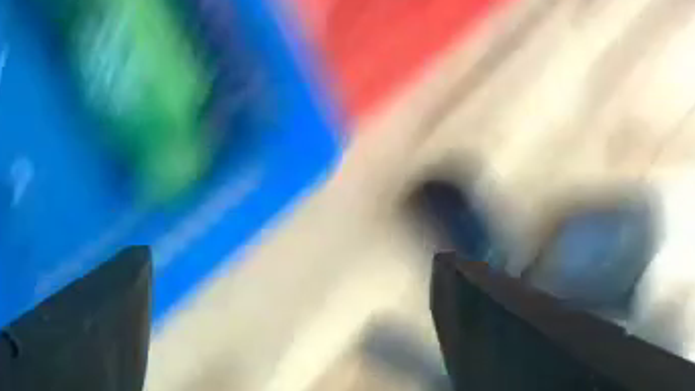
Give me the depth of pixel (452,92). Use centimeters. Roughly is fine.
33 cm

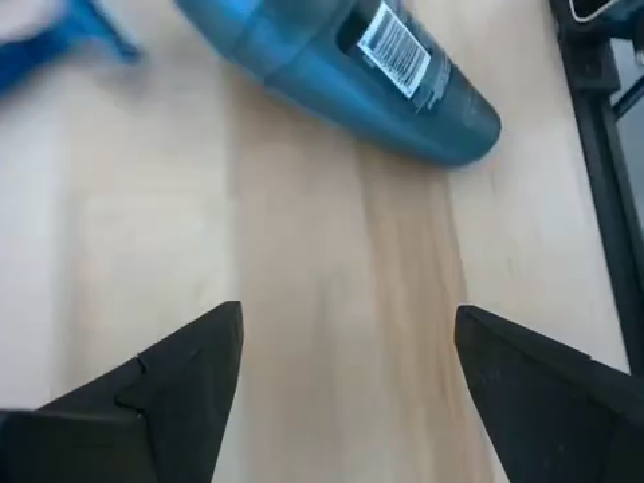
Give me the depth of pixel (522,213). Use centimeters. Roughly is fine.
16 cm

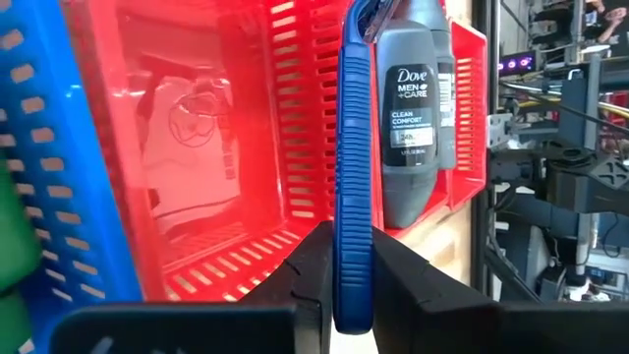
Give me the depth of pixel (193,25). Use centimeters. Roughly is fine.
15 cm

